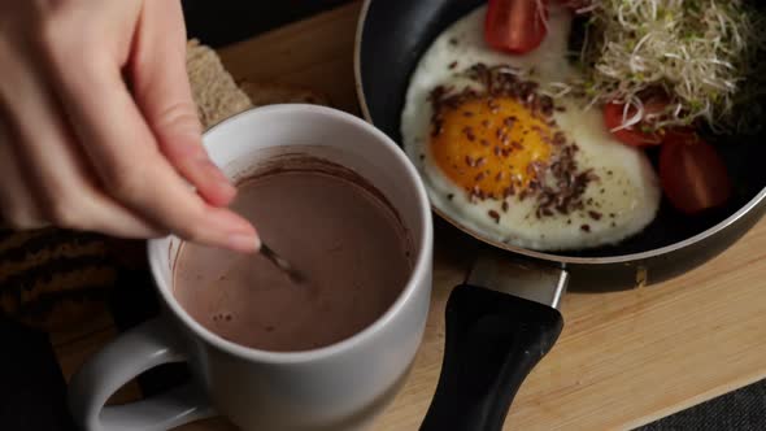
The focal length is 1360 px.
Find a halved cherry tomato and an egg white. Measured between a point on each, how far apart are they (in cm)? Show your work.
Halved cherry tomato: at (692, 173), depth ~ 45.7 cm
Egg white: at (578, 123), depth ~ 48.0 cm
Offset across the image ~ 3.9 cm
Depth offset = 48.0 - 45.7 = 2.3 cm
Distance = sqrt(offset across the image**2 + depth offset**2) = sqrt(3.9**2 + 2.3**2) = 4.5 cm
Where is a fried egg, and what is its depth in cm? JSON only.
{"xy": [521, 144], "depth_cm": 46.5}
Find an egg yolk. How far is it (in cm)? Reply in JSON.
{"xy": [491, 144], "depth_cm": 46.6}
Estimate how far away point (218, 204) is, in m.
0.342
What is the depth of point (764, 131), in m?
0.479
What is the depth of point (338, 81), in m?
0.486
